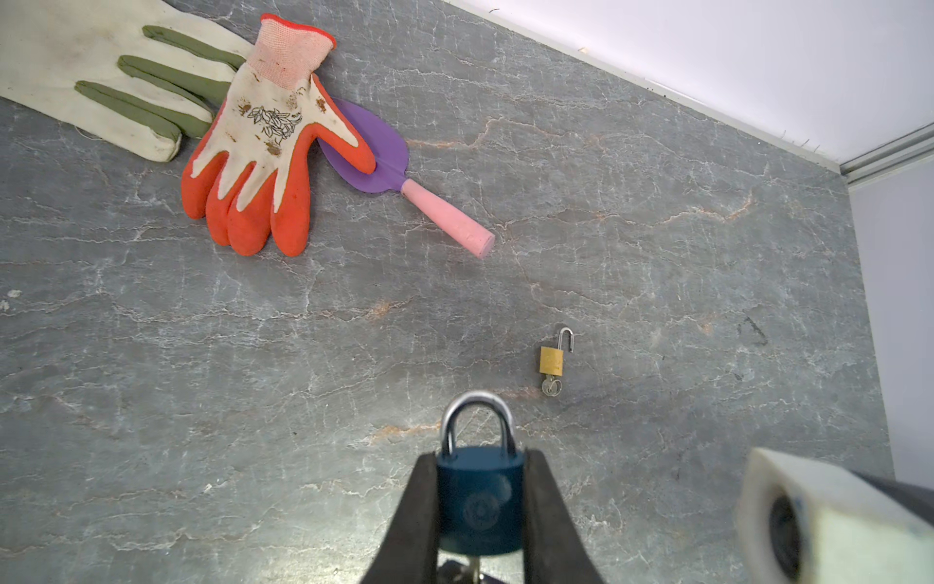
With y measured upward from the image's bottom edge, which of the dark blue padlock at (478, 471) or the purple trowel comes first when sorting by y descending?
1: the purple trowel
2: the dark blue padlock
1
Which would a vertical shutter slit moving right-to-left across the frame expose last, the orange-and-white glove at (244, 179) or the dark blue padlock at (478, 471)?
1: the orange-and-white glove
2: the dark blue padlock
1
Seen from in front of a backlit sign showing this photo, does the dark blue padlock at (478, 471) appear to the right or left of the cream-and-green glove at (124, 67)?
1: right
2: left
1
Rotate the picture 90 degrees anticlockwise: which edge, top or bottom, is the orange-and-white glove at (244, 179) now closer to?
1: bottom
2: top
1
If you ran np.flipud on the photo, which side would the cream-and-green glove at (124, 67) appear on, left or right?
1: right
2: left
2
With only the camera's flash as light, would the orange-and-white glove at (244, 179) receive less flash light than the dark blue padlock at (478, 471)?
1: yes
2: no
1
